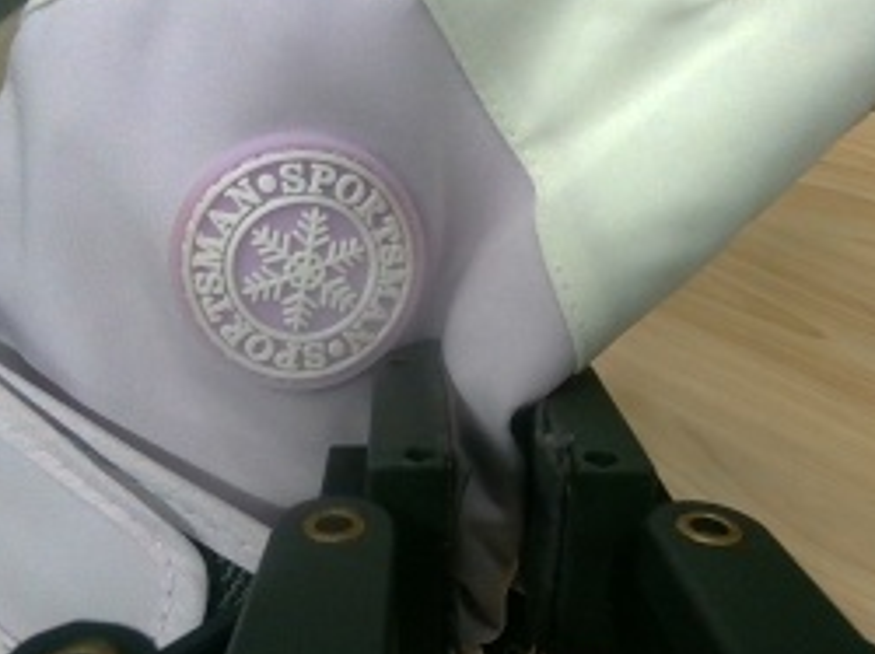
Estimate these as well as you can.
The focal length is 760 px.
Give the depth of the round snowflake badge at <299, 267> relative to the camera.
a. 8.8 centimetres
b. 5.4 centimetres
a.
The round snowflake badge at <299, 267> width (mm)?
27 millimetres
